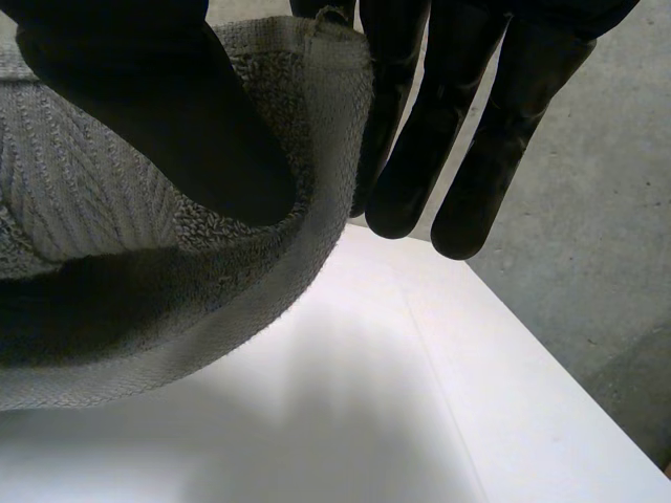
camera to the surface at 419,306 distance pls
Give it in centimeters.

39.6

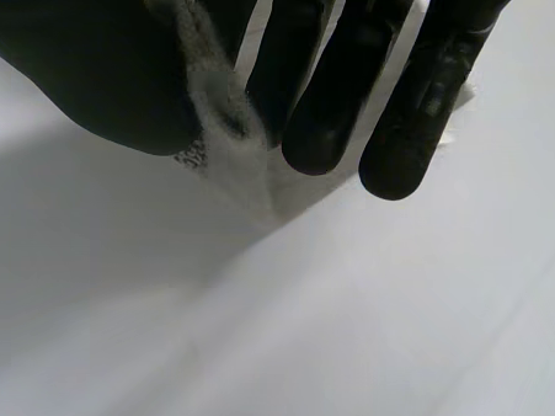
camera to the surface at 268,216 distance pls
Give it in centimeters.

26.0

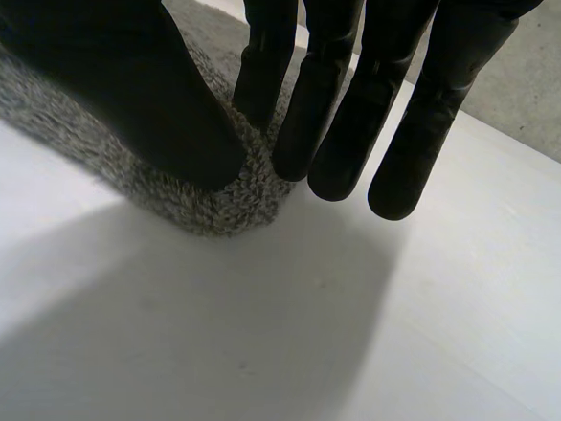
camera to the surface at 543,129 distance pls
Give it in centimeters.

54.2

